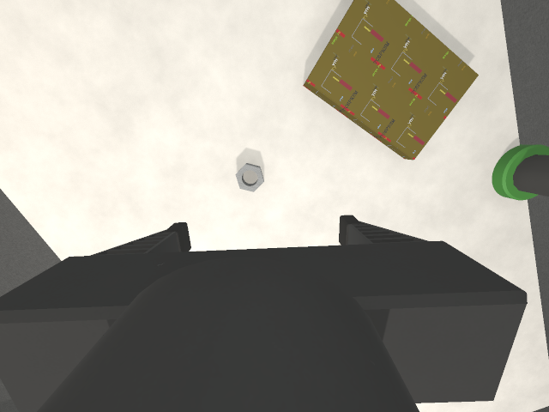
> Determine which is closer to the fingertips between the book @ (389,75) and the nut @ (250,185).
The nut
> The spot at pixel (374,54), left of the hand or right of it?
Right
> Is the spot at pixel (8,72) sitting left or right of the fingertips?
Left
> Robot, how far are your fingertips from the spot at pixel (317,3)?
Roughly 33.2cm
